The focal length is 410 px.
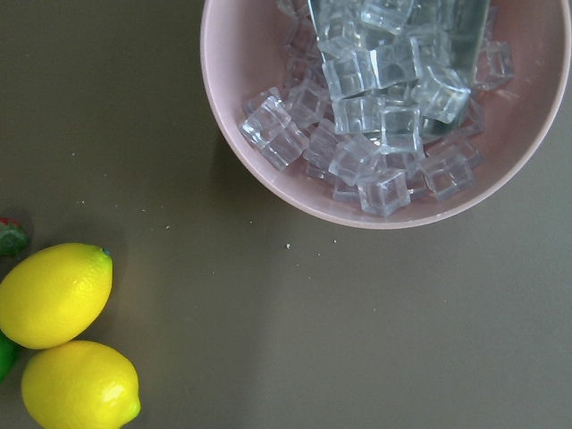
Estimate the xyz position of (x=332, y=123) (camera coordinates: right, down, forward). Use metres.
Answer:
(0.029, -0.057, 0.262)

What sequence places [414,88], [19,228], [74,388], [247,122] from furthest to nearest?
1. [19,228]
2. [74,388]
3. [247,122]
4. [414,88]

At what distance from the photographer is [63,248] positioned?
0.309 metres

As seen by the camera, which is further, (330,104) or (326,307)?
(326,307)

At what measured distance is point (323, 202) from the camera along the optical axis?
0.856 feet

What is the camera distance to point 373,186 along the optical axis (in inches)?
9.74

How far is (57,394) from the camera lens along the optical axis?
28.8cm

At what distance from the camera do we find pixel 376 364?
332 mm

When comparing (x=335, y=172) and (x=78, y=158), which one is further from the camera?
(x=78, y=158)

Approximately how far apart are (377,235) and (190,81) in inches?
7.59

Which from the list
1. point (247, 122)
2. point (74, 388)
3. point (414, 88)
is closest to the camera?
point (414, 88)

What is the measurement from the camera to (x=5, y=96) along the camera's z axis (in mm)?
341

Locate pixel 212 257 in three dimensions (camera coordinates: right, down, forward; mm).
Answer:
(-61, 36, 336)

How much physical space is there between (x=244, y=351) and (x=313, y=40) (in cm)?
24.4

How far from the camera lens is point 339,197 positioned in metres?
0.276

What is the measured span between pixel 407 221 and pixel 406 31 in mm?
108

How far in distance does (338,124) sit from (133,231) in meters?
0.195

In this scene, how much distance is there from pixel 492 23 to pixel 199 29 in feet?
0.697

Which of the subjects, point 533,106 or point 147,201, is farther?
point 147,201

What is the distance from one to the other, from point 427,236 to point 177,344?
0.221 m

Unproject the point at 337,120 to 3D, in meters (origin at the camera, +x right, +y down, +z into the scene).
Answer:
(0.030, -0.055, 0.246)

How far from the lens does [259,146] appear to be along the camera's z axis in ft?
0.863

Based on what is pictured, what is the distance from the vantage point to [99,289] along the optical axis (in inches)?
12.12
